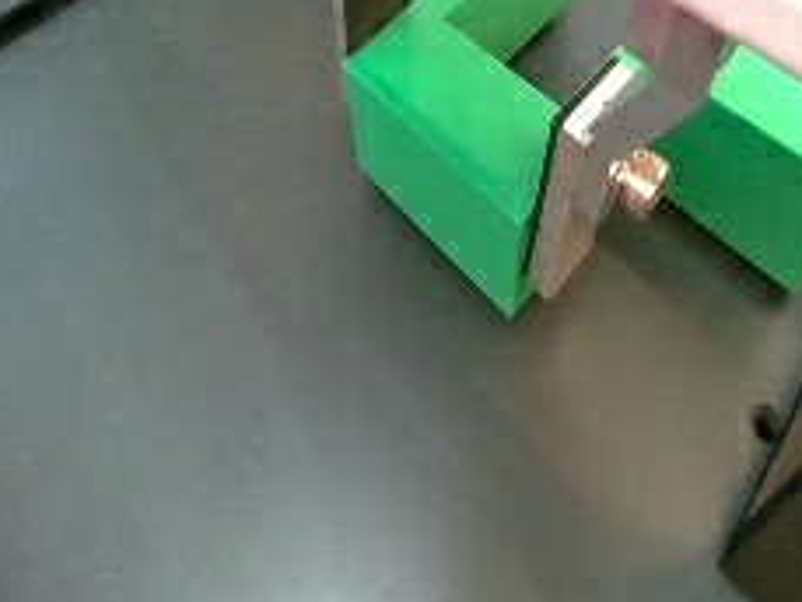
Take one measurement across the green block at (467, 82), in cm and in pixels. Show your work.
Physical span ~ 5.3 cm
Edge pixels: (349, 64), (536, 93)
Span in pixels = sqrt((536 - 349)**2 + (93 - 64)**2) = 189 px
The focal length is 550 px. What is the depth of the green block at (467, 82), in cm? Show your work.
Distance from the camera = focal length * physical span / span in pixels = 550 * 5.3 / 189 = 15.4 cm
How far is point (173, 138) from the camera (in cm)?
18.7
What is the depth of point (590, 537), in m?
0.121
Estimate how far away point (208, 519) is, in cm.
12.6
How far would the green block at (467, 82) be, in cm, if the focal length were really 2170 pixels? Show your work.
Distance from the camera = focal length * physical span / span in pixels = 2170 * 5.3 / 189 = 60.9 cm
